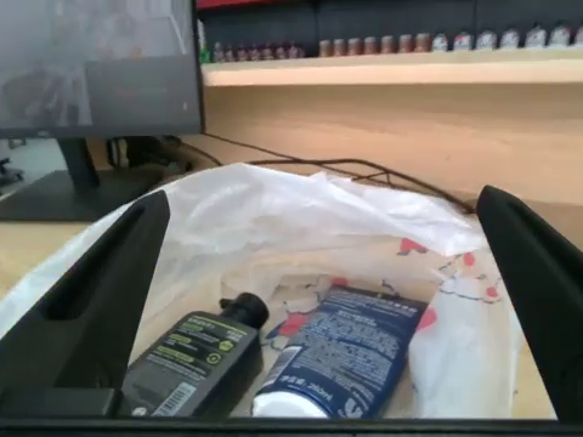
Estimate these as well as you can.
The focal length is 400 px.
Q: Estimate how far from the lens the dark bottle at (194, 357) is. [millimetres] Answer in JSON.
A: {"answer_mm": 249}
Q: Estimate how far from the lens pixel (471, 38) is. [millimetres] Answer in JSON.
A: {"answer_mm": 1517}
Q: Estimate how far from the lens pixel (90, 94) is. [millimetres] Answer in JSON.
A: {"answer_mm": 546}
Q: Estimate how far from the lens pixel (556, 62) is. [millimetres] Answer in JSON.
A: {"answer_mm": 337}
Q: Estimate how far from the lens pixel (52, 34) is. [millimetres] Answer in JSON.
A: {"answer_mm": 540}
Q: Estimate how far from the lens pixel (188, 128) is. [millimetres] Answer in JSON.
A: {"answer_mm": 523}
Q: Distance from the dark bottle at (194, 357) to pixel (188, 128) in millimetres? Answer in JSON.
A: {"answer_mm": 351}
